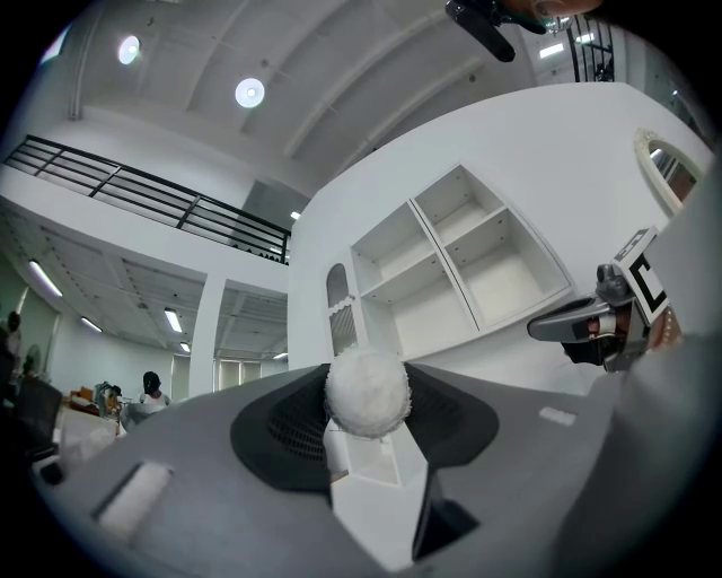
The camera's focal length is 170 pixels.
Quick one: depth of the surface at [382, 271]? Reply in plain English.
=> The surface at [382, 271] appears at a camera distance of 103.9 cm.
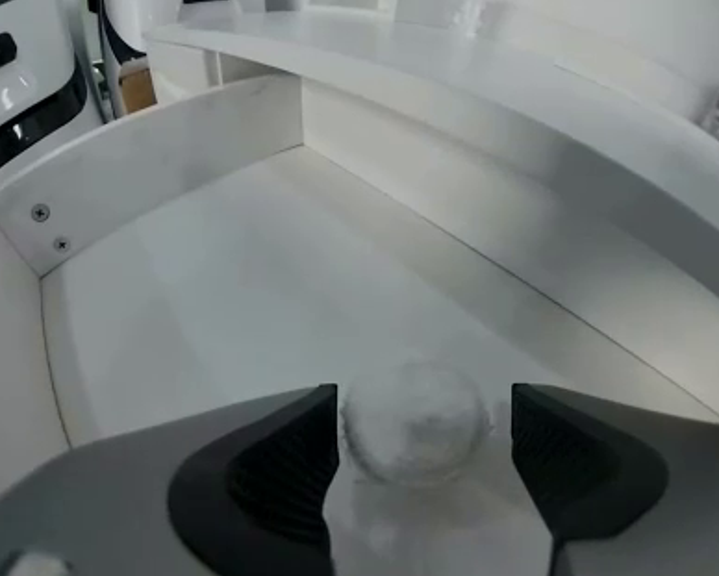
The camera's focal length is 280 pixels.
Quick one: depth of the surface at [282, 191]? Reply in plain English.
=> The surface at [282, 191] appears at a camera distance of 23.7 cm.
